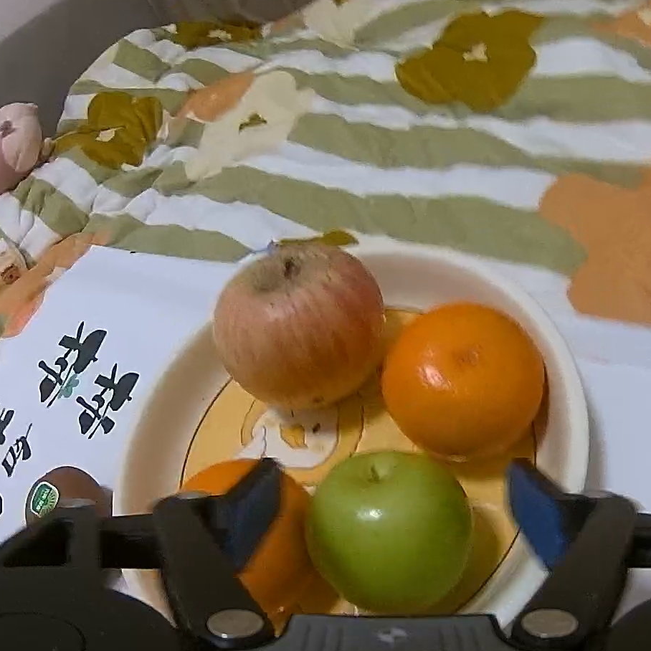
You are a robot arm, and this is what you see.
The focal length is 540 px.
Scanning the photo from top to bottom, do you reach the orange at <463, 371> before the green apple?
Yes
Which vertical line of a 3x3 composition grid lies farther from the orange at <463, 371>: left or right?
Left
